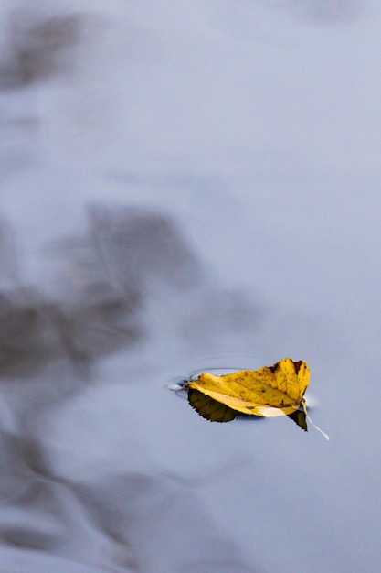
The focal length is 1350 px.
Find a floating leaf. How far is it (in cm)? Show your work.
Location: (253, 393)
Opposite edges: (189, 396), (304, 391)
Apparent size = sqrt((304 - 189)^2 + (396 - 391)^2) = 115 px
Physical size: about 5.6 cm
Distance from the camera = focal length * physical size / apparent size = 1350 * 5.6 / 115 = 65.7 cm
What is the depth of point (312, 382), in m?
0.673
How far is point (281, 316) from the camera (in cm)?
72.5
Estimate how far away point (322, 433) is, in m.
0.642
